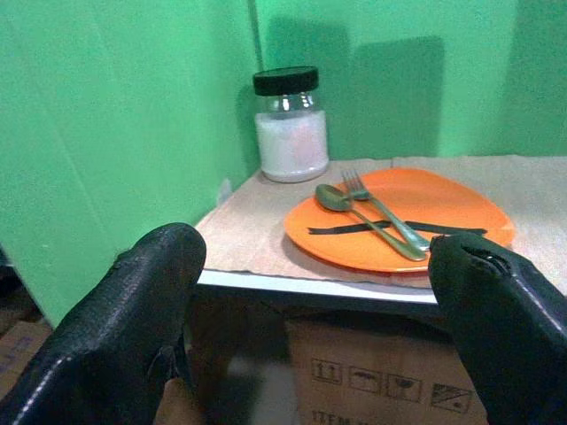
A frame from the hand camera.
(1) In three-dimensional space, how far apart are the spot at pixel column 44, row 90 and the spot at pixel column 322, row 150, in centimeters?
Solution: Around 38.6 centimeters.
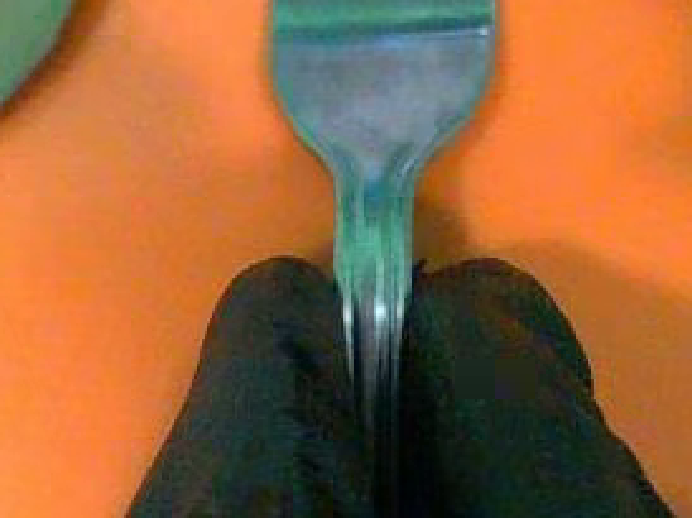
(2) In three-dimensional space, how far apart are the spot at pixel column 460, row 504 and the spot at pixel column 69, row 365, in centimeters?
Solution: Around 4.9 centimeters.
